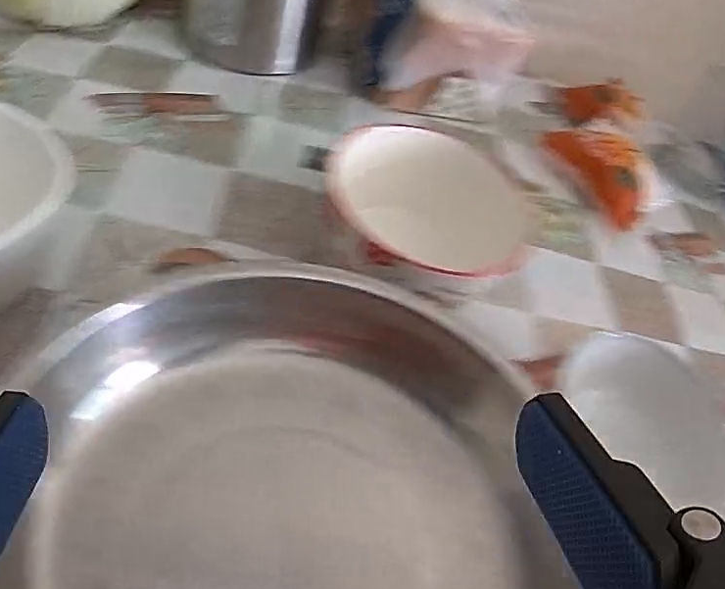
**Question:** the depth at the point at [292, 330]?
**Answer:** about 252 millimetres

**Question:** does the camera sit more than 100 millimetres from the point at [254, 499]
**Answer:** yes

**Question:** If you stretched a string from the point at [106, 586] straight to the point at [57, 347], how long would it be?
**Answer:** about 88 millimetres

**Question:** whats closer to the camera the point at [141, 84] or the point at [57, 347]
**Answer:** the point at [57, 347]

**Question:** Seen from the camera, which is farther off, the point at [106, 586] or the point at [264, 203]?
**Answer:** the point at [264, 203]

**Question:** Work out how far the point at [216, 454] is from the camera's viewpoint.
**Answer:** about 224 millimetres

